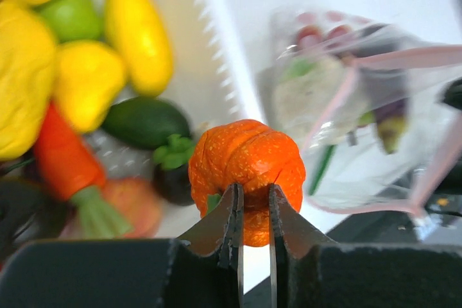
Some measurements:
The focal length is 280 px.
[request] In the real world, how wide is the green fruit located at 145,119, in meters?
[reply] Maybe 0.054 meters.
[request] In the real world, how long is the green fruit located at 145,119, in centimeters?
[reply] Around 8.4 centimeters, longest side.
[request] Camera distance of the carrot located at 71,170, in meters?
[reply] It's roughly 0.223 meters from the lens.
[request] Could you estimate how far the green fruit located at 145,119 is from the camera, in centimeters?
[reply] Close to 27.8 centimeters.
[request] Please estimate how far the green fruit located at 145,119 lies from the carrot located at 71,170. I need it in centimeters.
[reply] They're about 8.3 centimeters apart.
